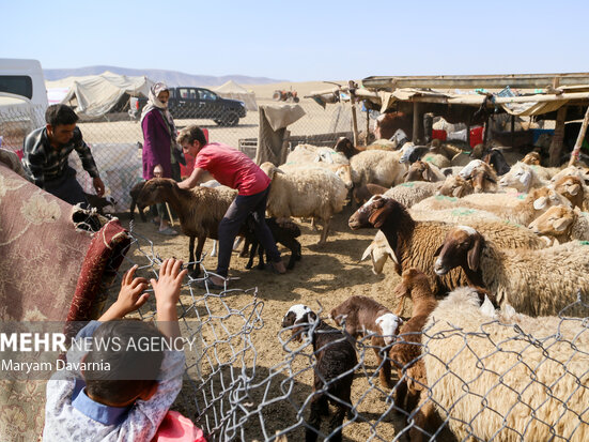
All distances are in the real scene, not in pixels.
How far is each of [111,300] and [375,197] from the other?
3294mm

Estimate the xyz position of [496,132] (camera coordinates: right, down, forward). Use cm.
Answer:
(611, -268, 1327)

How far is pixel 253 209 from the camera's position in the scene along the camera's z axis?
5588 millimetres

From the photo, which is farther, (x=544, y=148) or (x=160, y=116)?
(x=544, y=148)

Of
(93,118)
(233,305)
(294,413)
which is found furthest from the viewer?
(93,118)

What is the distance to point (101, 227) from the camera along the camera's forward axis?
2205 millimetres

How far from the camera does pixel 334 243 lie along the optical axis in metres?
7.46

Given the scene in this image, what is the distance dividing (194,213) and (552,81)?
1066 cm

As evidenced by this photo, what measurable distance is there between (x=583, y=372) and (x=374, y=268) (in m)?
3.51

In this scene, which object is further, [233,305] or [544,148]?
[544,148]

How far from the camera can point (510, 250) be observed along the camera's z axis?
4.24 m

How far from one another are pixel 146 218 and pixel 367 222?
4819 millimetres

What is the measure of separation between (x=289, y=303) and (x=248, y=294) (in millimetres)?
529

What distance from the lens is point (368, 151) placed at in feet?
31.5

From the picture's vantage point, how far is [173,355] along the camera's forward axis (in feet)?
5.52

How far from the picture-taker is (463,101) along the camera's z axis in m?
10.1

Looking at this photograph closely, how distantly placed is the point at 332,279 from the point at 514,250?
8.04 ft

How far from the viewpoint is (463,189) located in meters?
7.30

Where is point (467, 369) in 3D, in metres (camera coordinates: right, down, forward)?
(1.01, 0.87, 2.57)

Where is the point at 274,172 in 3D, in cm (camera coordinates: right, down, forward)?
(-33, -78, 710)

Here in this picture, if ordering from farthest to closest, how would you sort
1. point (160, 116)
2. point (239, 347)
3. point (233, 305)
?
1. point (160, 116)
2. point (233, 305)
3. point (239, 347)

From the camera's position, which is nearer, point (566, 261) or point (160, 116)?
point (566, 261)

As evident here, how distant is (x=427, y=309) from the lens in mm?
3541
